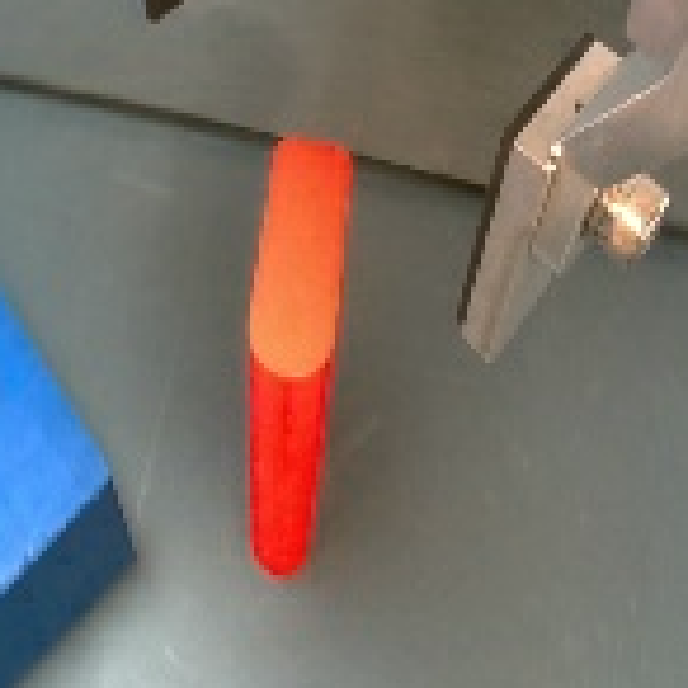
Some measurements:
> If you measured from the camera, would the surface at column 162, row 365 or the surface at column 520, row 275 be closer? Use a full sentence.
Of the surface at column 520, row 275 and the surface at column 162, row 365, the one nearer the lens is the surface at column 520, row 275.
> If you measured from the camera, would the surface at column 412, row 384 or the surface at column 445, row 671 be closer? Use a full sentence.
Of the surface at column 445, row 671 and the surface at column 412, row 384, the one nearer the lens is the surface at column 445, row 671.
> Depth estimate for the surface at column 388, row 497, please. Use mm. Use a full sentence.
From the viewpoint of this photo, the surface at column 388, row 497 is 260 mm away.
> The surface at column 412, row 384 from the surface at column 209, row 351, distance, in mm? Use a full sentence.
A straight line from the surface at column 412, row 384 to the surface at column 209, row 351 would be 76 mm long.
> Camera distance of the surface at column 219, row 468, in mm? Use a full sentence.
The range from the camera to the surface at column 219, row 468 is 257 mm.
